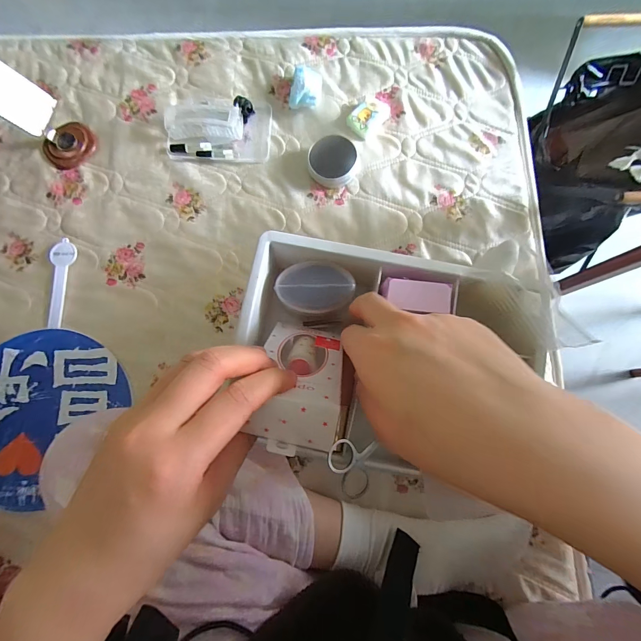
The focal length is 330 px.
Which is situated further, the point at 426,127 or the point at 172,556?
the point at 426,127

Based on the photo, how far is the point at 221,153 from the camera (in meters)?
0.574

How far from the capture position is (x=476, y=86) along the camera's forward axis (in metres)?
0.598

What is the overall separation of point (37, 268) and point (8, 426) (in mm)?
251

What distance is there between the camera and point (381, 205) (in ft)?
1.819

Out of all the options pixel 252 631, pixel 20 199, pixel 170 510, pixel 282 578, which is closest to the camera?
pixel 170 510

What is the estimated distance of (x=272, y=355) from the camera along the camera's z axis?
0.242 m

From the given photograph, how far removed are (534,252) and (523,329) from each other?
366mm

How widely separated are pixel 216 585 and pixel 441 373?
0.355 meters

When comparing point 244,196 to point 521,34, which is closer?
point 244,196

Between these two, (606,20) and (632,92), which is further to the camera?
(632,92)

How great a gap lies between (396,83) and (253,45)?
27.3 cm

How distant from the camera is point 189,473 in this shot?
15.5 centimetres

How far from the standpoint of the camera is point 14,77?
0.482 m

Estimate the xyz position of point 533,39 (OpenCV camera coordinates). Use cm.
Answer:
(88.8, -117.1, 139.1)

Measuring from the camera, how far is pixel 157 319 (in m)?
0.522

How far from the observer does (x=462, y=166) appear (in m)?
0.567

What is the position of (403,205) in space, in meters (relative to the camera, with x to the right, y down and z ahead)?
(0.139, -0.193, 0.557)

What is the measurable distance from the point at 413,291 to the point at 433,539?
0.372 meters

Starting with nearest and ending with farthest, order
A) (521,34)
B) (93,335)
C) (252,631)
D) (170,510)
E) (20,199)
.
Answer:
(170,510), (252,631), (93,335), (20,199), (521,34)

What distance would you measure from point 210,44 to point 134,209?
0.348 metres

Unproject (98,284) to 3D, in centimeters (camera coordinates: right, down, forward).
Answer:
(-35.7, -5.8, 53.6)

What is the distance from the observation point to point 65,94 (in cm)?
60.6
